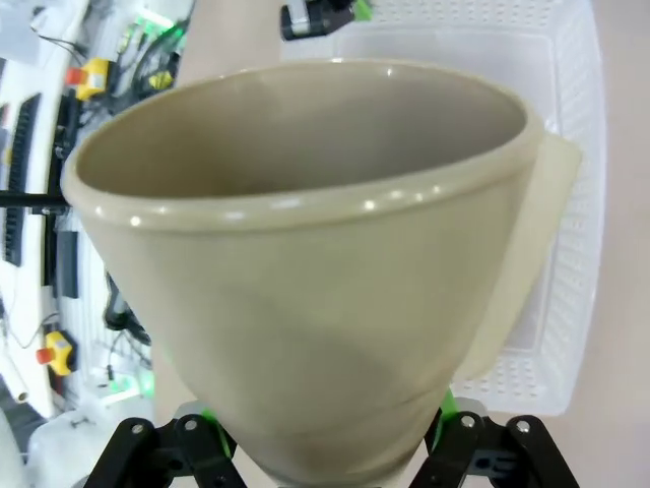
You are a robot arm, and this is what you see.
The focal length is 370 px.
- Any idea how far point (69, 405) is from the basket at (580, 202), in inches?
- Point (69, 405) and the basket at (580, 202) are 43.7 in apart.
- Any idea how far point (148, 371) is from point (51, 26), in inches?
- Point (148, 371) and point (51, 26) are 37.4 in apart.
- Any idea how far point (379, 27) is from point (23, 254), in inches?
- Point (379, 27) and point (23, 254) are 36.0 in apart.
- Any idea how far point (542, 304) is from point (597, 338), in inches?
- Point (542, 304) and point (597, 338) are 2.3 in apart.
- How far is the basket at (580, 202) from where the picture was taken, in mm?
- The basket at (580, 202) sits 235 mm from the camera.
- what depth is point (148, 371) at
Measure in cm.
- Point (148, 371) appears at a camera distance of 59.9 cm.
